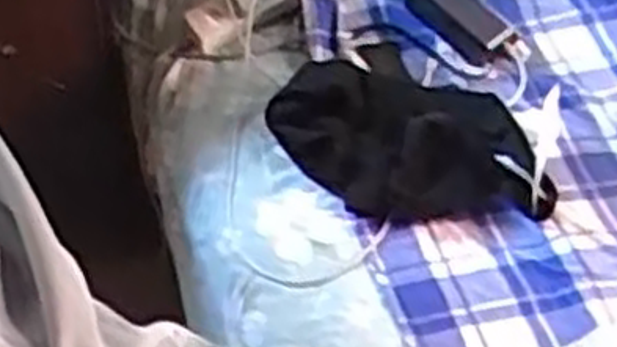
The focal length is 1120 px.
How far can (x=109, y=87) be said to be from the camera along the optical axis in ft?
4.743

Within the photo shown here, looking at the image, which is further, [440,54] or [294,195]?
[440,54]

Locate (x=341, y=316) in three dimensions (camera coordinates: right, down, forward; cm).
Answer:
(3.4, 14.7, 116.7)

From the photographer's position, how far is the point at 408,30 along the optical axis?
140.9cm

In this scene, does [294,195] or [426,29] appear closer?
[294,195]

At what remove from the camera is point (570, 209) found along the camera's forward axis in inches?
49.91

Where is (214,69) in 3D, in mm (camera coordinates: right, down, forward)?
(-116, -128, 1376)

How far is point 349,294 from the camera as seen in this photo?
1.175 m

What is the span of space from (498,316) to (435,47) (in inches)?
14.79

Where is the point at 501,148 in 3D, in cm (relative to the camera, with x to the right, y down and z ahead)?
(20.9, -2.8, 123.1)

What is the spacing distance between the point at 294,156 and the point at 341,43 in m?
0.179

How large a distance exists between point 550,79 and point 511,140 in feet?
0.463

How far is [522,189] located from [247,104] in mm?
333

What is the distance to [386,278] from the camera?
3.917ft

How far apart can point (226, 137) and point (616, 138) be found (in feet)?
1.495

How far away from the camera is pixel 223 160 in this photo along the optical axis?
4.253 feet

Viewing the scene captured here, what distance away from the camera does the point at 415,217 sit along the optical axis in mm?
1247

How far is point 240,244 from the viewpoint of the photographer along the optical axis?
4.039 ft

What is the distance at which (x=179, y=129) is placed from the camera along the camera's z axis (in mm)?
1372

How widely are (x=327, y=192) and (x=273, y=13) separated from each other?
27.0 cm
